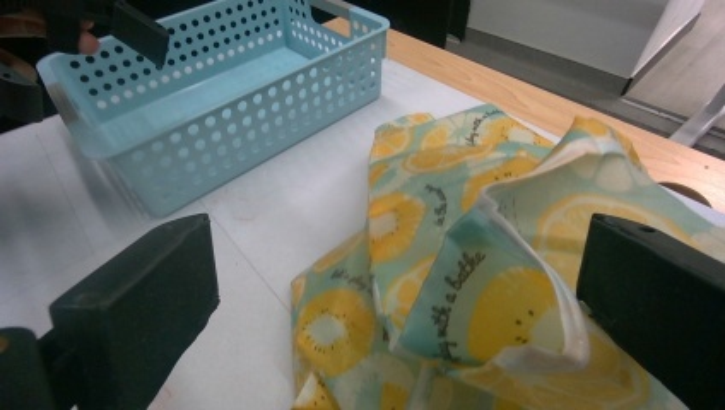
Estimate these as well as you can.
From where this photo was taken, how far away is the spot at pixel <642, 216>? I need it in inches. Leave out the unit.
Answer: 5.4
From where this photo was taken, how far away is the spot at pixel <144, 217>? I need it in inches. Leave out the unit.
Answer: 13.0
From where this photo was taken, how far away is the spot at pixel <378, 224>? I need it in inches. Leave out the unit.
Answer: 7.1
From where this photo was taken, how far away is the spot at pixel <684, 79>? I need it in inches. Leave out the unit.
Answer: 59.7
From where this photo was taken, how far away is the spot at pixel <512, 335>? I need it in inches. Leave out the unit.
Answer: 4.2
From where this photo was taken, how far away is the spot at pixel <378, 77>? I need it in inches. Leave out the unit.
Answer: 16.1
